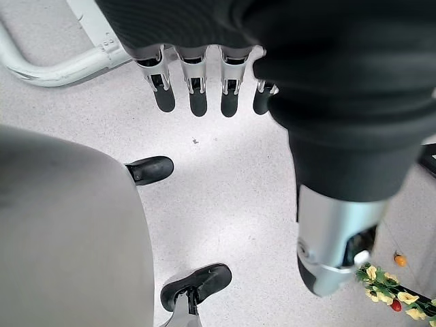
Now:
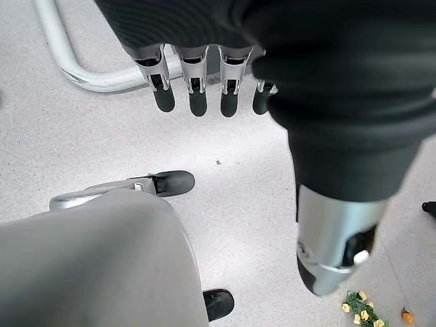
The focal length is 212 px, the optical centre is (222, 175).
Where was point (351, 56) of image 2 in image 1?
on the gripper
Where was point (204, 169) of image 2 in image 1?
[181, 150]
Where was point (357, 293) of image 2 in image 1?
hidden
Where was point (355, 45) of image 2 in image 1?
on the gripper
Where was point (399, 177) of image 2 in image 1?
on the gripper
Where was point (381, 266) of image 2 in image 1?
hidden
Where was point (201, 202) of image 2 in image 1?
[183, 184]
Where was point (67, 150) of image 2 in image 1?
hidden
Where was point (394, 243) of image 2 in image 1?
hidden
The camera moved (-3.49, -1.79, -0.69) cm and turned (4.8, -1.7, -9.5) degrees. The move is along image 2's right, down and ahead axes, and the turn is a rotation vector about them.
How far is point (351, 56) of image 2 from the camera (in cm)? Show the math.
Same point in image 1: it moves with the camera, so can't triangulate
Estimated depth ≈ 4.6 cm
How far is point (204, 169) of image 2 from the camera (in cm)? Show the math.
Same point in image 1: (181, 150)
Lens distortion: small
Without the rotation = (181, 150) rotated by (-4.8, 1.7, 9.5) degrees = (191, 162)
Disparity in x = 191 - 204 = -13 px
Pixels from centre = 191 - 222 = -31 px
Depth = (focal length × move right - pixels from centre × move ahead) / disparity = (212 × (-3.49) - (-31) × (-0.69)) / (-13) = (-739.88 - 21.39) / (-13) = -761.27 / (-13) = 58.6 cm
